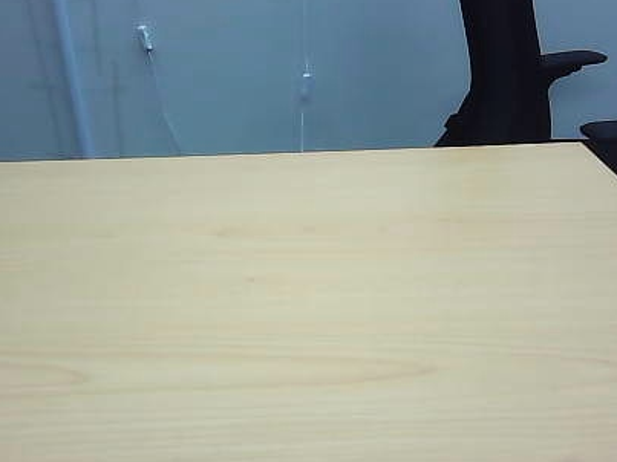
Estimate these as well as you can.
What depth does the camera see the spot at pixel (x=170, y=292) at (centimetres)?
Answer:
About 47.4 cm.
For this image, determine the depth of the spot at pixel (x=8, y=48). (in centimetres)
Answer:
About 186.3 cm.
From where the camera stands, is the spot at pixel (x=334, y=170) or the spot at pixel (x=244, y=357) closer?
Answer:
The spot at pixel (x=244, y=357).
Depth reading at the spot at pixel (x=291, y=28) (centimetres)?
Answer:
About 185.5 cm.
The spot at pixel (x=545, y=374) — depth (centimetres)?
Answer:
About 38.1 cm.
